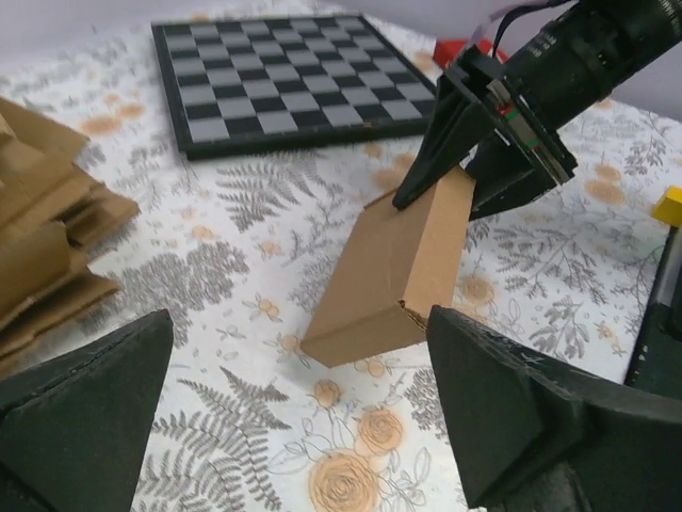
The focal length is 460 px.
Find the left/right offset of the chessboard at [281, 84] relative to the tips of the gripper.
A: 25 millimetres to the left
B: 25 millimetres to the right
A
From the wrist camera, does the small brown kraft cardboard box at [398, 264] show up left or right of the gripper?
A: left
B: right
B
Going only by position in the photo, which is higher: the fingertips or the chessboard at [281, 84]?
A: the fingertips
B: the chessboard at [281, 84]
B
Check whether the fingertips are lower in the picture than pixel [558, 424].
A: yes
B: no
B
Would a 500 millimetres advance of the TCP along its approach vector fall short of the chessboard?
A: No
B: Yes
A
